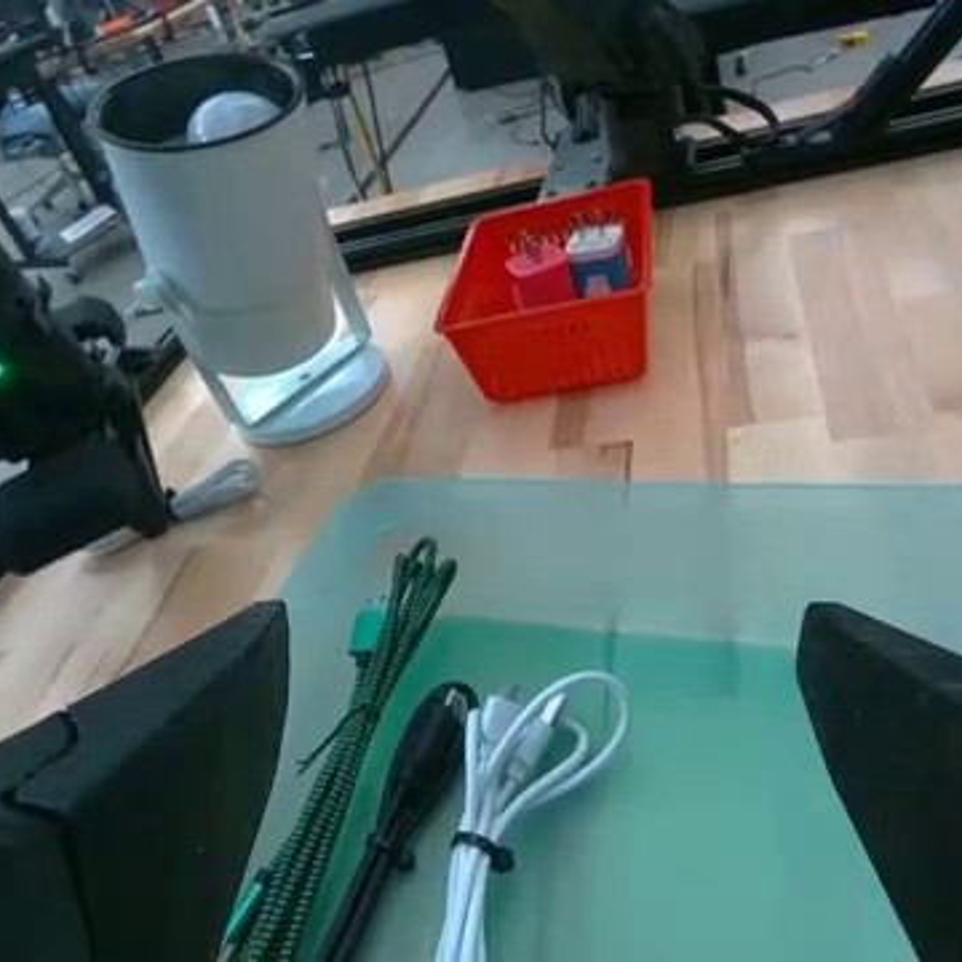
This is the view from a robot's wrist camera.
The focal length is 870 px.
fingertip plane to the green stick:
17.4cm
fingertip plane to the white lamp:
35.1cm
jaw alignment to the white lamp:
12.8cm left, 3.1cm up
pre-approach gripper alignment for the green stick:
4.7cm left, 11.1cm down
